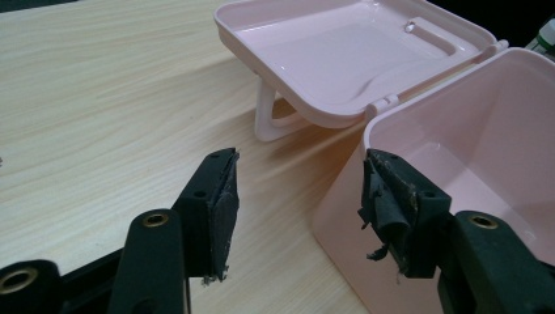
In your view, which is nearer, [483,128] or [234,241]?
[234,241]

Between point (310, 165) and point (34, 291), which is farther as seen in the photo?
point (310, 165)

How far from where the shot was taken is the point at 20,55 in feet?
1.003

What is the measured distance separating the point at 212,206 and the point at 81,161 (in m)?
0.238

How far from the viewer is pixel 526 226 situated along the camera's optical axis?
0.287m

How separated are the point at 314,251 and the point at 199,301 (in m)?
0.099

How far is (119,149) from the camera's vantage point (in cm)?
26.4

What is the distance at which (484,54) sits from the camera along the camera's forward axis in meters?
0.234

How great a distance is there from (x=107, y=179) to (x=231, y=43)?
15.7 cm

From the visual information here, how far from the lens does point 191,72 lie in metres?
0.335

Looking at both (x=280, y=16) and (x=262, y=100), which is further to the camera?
(x=280, y=16)

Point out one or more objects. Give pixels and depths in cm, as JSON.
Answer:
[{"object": "box wall", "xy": [340, 216], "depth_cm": 20.0}]

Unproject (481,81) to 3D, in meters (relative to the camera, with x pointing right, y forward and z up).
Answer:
(0.179, 0.247, 0.066)

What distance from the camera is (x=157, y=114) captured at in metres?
0.293

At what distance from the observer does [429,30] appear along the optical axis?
0.280 meters

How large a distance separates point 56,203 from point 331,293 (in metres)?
0.234

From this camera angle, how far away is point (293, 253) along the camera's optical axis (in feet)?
0.784

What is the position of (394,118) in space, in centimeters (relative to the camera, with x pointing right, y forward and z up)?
(7.1, 17.2, 2.3)
